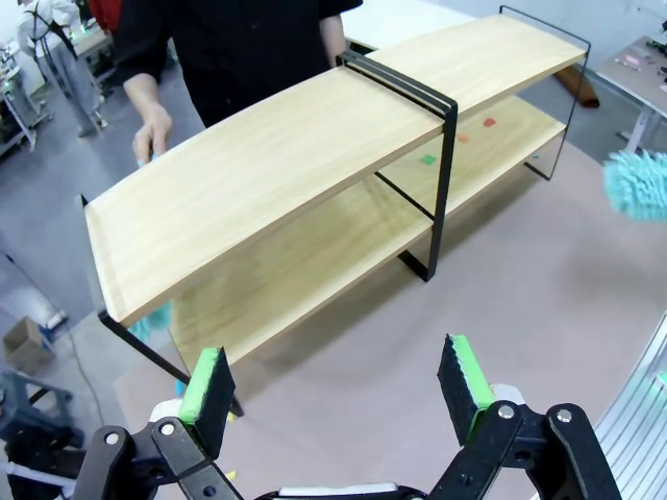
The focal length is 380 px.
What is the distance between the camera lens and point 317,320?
651 millimetres

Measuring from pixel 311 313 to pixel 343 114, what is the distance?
0.824 ft

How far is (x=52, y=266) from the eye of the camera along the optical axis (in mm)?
2087

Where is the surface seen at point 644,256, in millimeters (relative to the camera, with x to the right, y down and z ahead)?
(673, 3, 621)

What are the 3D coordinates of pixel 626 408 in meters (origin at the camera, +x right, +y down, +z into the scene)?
(0.499, 0.261, 0.465)

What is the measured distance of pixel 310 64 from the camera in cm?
77.9

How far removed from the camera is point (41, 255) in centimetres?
216.9

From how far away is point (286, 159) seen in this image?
0.386 m

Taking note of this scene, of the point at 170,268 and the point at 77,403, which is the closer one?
the point at 170,268

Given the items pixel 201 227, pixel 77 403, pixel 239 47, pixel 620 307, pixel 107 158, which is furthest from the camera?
pixel 107 158

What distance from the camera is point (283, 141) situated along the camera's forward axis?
0.404 m

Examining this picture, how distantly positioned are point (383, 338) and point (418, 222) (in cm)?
20.4

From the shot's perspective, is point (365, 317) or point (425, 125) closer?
point (425, 125)

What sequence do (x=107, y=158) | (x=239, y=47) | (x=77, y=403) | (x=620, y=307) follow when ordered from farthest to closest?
1. (x=107, y=158)
2. (x=77, y=403)
3. (x=239, y=47)
4. (x=620, y=307)

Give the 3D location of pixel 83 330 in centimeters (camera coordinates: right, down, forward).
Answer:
(-139.5, 42.0, 176.6)

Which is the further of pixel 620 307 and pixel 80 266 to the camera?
pixel 80 266

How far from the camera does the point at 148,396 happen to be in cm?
59.1

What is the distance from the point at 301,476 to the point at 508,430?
515 millimetres

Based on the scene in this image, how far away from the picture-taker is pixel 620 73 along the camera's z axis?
1.199 m

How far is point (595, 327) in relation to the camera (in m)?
0.562

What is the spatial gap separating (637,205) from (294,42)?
0.713 m

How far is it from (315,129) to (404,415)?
1.403 feet

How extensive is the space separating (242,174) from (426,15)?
4.952 ft
